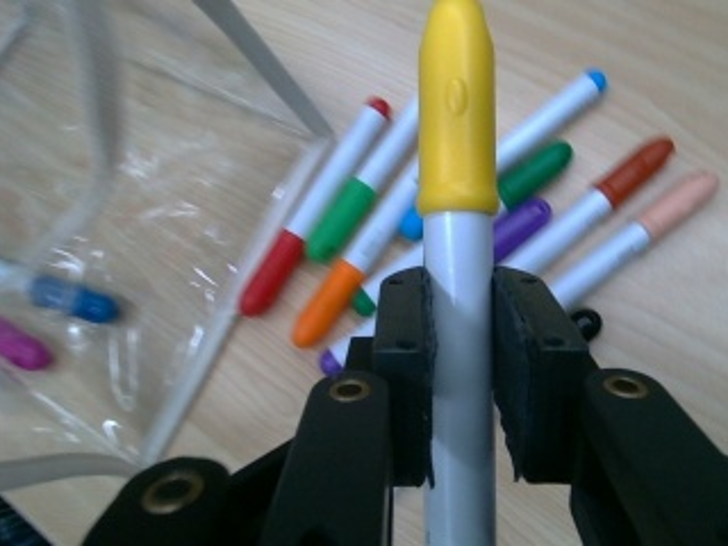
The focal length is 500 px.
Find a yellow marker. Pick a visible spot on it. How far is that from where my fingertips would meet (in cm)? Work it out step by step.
Where the fingertips would meet: pixel (456, 301), depth: about 11.2 cm
Yellow marker: pixel (456, 83), depth: about 10.8 cm
Forward = object depth - fingertip depth = 10.8 - 11.2 = -0.4 cm
Right of the fingertips: about 0.0 cm
Down from the fingertips: about -4.8 cm
Distance = sqrt(forward^2 + right^2 + down^2) = sqrt((-0.4)^2 + 0.0^2 + (-4.8)^2) = 4.8 cm
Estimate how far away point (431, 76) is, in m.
0.11
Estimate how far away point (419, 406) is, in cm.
7.6
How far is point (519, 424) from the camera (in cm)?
8.0
